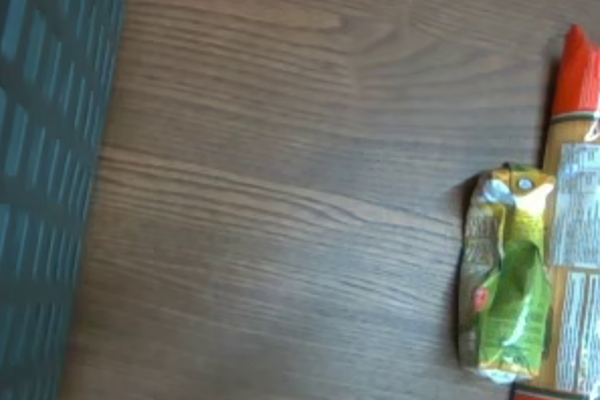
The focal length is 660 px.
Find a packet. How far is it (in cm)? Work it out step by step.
Location: (506, 287)
Endpoints: (503, 382), (507, 166)
Apparent size = sqrt((507 - 503)^2 + (382 - 166)^2) = 216 px
True size ≈ 12.8 cm
Distance = focal length * true size / apparent size = 660 * 12.8 / 216 = 39.1 cm
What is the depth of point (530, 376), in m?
0.38
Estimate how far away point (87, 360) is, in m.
0.41
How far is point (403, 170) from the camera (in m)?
0.45
